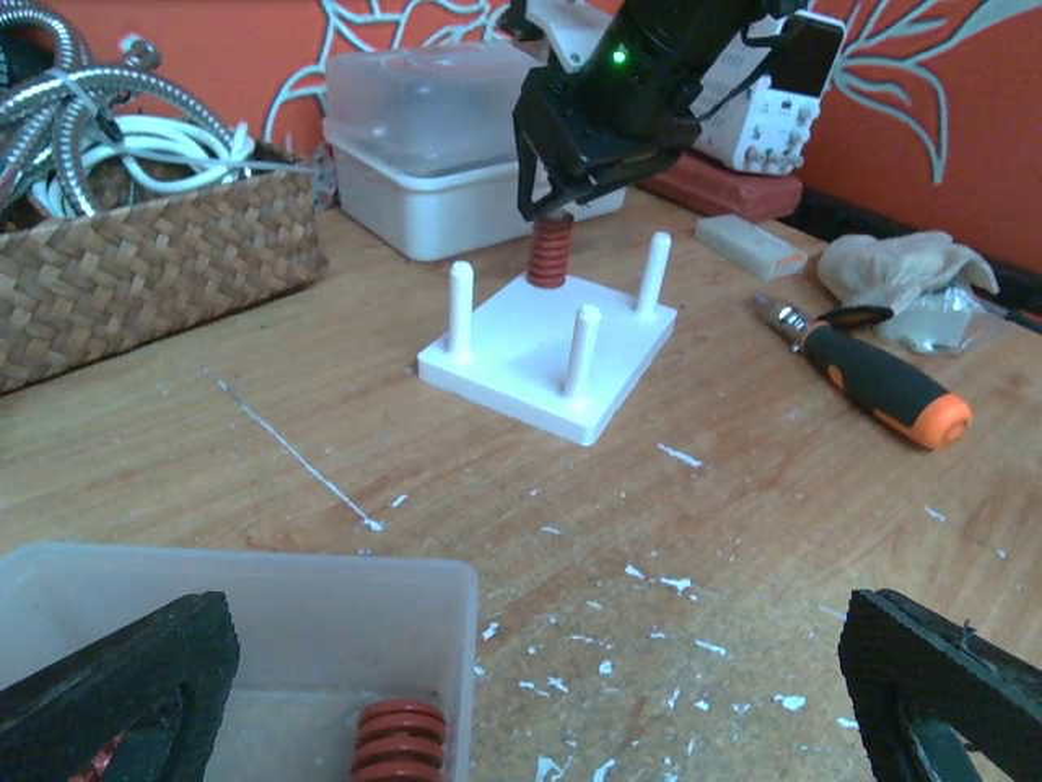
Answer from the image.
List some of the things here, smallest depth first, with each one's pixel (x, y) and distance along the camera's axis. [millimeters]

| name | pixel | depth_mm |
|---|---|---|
| red ring | [419, 750] | 194 |
| red ring | [380, 727] | 201 |
| red ring | [393, 706] | 206 |
| white plastic container | [323, 639] | 220 |
| woven basket | [75, 292] | 344 |
| metal shower hose | [48, 119] | 356 |
| orange black screwdriver | [897, 393] | 384 |
| white rectangular block | [515, 367] | 392 |
| white cable | [212, 162] | 399 |
| white plastic container | [422, 140] | 460 |
| clear plastic bag | [953, 318] | 469 |
| white rectangular block | [744, 243] | 572 |
| red box | [697, 183] | 654 |

